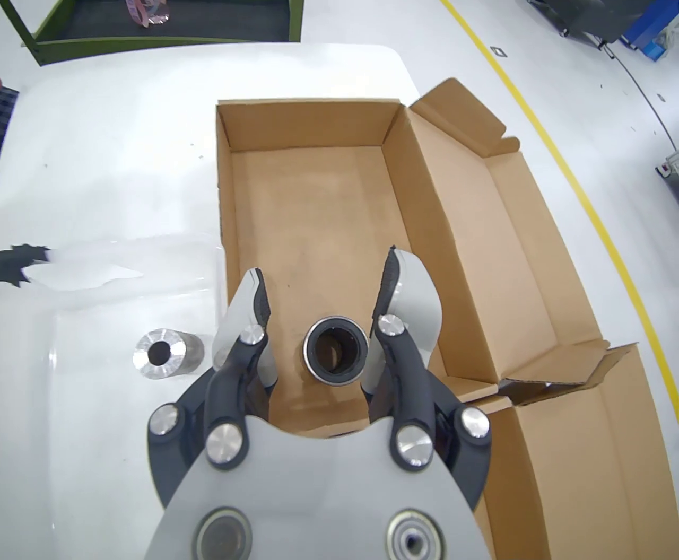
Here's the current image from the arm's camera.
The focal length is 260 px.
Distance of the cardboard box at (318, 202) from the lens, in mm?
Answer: 308 millimeters
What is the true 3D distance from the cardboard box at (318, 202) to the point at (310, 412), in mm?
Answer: 227 millimeters
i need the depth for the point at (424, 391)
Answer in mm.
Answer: 69 millimeters
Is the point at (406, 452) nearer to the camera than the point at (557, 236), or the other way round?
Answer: The point at (406, 452)
